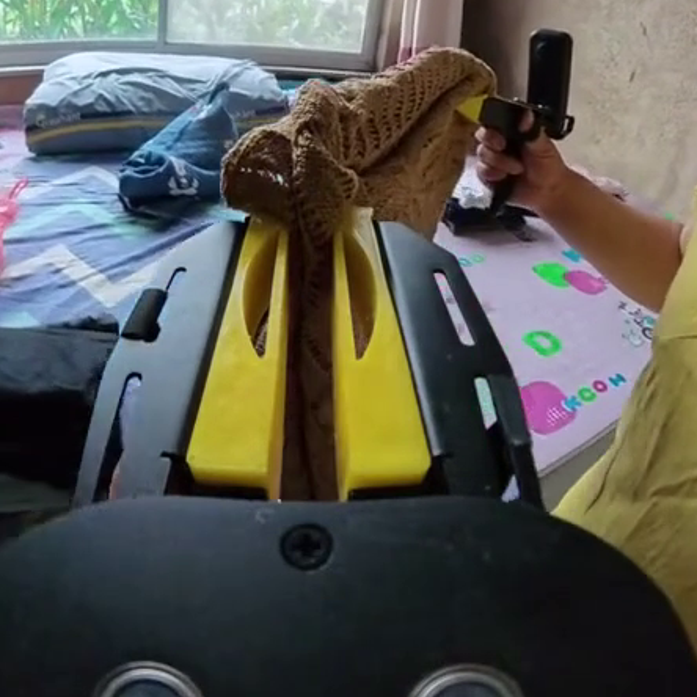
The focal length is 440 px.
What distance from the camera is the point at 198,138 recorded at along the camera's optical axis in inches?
46.41

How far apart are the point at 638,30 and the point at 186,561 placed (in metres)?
2.678

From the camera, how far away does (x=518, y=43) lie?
7.214 ft

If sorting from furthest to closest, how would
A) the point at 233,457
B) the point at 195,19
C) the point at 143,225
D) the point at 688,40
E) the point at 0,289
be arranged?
the point at 195,19
the point at 688,40
the point at 143,225
the point at 0,289
the point at 233,457

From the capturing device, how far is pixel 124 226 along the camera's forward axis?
3.386ft

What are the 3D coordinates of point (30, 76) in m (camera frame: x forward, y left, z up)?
(1.749, 1.839, 1.406)

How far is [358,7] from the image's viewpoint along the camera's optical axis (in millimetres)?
2294

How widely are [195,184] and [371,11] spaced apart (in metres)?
2.175

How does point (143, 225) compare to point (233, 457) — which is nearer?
point (233, 457)

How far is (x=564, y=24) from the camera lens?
1886 mm

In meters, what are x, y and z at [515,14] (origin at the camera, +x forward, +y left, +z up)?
(2.125, -1.128, 2.024)

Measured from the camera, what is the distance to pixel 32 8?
1.561 metres

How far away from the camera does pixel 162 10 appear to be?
70.85 inches

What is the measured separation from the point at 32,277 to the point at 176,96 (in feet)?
3.262

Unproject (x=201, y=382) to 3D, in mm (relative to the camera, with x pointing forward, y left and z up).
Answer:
(79, 26, -7)

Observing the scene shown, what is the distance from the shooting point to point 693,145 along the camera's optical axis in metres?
1.631

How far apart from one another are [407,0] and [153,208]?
2153mm

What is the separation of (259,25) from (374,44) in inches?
31.24

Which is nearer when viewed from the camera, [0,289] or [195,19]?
[0,289]

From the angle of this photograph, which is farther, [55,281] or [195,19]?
[195,19]

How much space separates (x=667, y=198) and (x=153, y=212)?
92.50 inches

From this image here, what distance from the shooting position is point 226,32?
207.6 cm

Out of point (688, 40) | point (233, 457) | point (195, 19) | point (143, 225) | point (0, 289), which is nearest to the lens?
point (233, 457)
